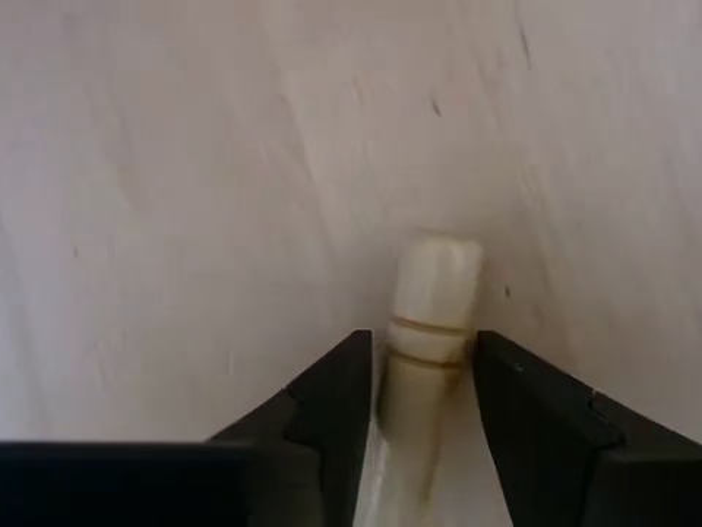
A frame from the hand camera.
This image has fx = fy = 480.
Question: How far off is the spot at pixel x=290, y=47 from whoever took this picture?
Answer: Approximately 12.1 cm

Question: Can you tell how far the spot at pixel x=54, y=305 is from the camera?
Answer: Approximately 13.7 cm

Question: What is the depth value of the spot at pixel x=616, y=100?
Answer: Approximately 10.2 cm

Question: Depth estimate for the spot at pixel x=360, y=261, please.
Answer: Approximately 11.6 cm

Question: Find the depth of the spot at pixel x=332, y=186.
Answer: Approximately 11.8 cm

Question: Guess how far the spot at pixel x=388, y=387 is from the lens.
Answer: Approximately 10.6 cm

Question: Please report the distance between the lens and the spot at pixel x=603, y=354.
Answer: Approximately 10.2 cm

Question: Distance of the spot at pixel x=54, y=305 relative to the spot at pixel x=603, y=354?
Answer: Approximately 14.4 cm

